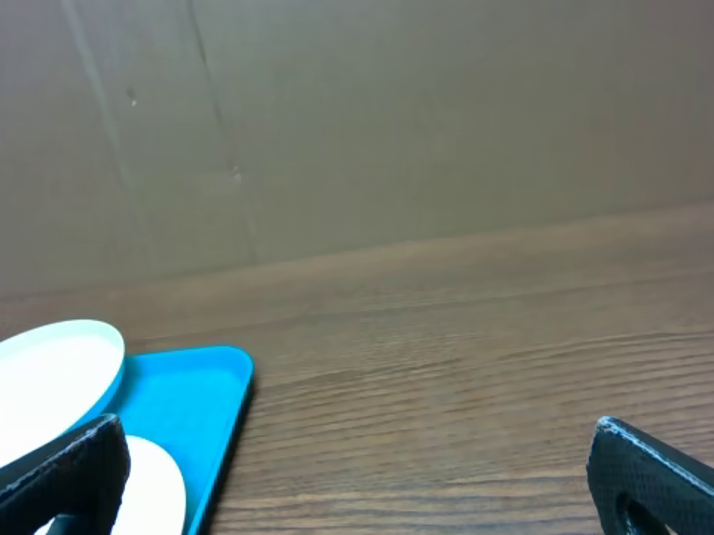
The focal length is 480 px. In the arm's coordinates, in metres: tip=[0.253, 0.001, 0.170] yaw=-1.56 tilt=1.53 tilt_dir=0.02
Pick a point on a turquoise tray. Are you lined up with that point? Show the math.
Turquoise tray: at (208, 404)
Where the gripper would land if it went straight down: below the picture
Offset right in the picture: about -0.155 m
Offset up in the picture: about 0.234 m
Picture right, in the arm's axes = (cos(yaw), sin(yaw)) = (cos(-1.56), sin(-1.56)) = (0.011, -1.000)
Picture up, in the arm's axes = (-sin(yaw), cos(yaw)) = (1.000, 0.011)
Move = offset right * picture right + offset up * picture up = -0.155 * (0.011, -1.000) + 0.234 * (1.000, 0.011) = (0.232, 0.158) m
New position = tip + move = (0.253, 0.001) + (0.232, 0.158) = (0.485, 0.159) m
Distance to move = sqrt(0.232^2 + 0.158^2) = 0.281 m
Lined up (within 0.02 m)? 0.281 >= 0.02, so no
